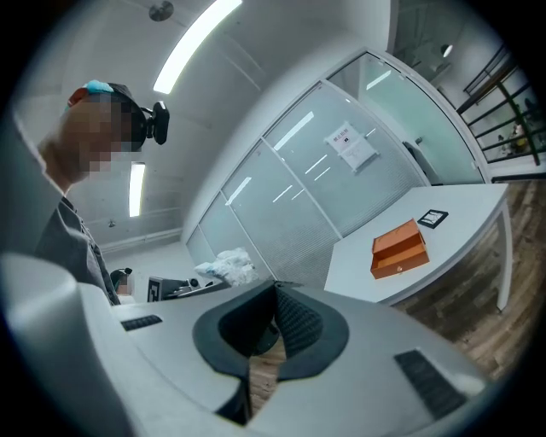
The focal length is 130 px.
Prompt: Tell me which of the spot at pixel [186, 173] and the spot at pixel [243, 183] sits nearer to the lens.
Response: The spot at pixel [243, 183].

Prompt: Let me check the distance from the spot at pixel [350, 258] to the spot at pixel [186, 173]. Report lengths in m.
Response: 3.38 m.

Prompt: Please estimate how far the spot at pixel [243, 183] lies from the spot at pixel [252, 209]. Report lengths in m.
Response: 0.41 m.

Prompt: need distance the spot at pixel [228, 134] to the spot at pixel [270, 105]
Report lengths in m.
Response: 0.85 m.

